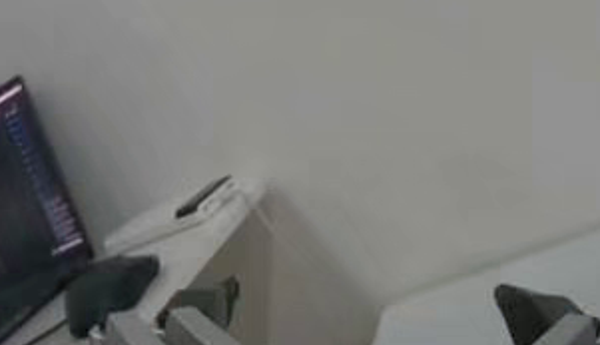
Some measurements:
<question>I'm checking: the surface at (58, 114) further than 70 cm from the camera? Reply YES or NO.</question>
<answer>YES</answer>
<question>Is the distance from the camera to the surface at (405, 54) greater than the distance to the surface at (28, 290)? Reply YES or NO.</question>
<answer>NO</answer>
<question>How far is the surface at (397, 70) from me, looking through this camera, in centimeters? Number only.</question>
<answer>71.9</answer>
